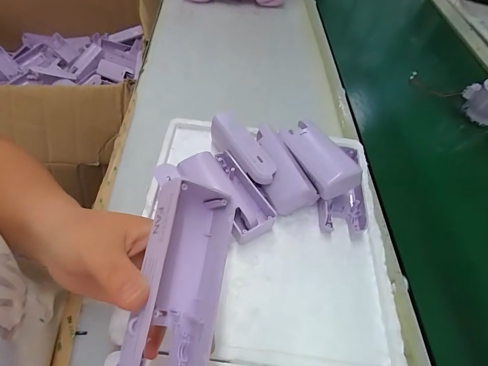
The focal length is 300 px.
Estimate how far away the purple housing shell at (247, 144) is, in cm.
33.5
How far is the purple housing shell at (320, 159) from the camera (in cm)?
32.7
